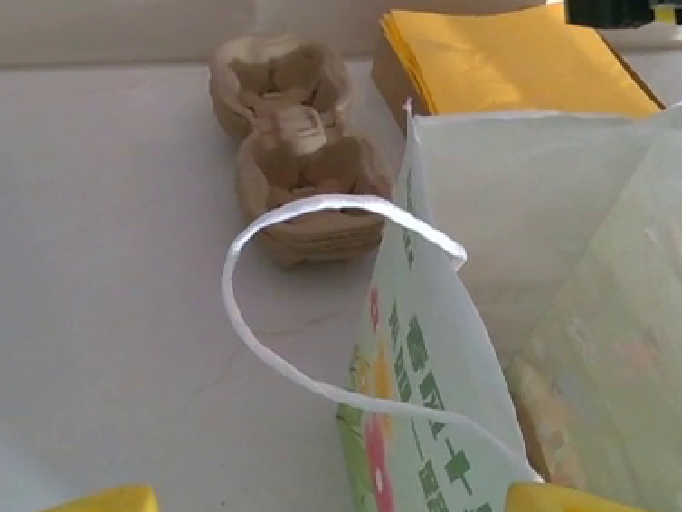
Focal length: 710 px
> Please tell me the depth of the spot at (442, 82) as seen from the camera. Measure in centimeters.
58.7 cm.
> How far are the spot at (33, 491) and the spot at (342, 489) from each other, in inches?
7.1 in.
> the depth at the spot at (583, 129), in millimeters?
282 mm.
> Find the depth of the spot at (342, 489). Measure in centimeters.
43.0 cm.
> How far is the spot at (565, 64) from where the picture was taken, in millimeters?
637 mm.
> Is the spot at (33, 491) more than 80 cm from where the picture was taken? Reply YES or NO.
NO.
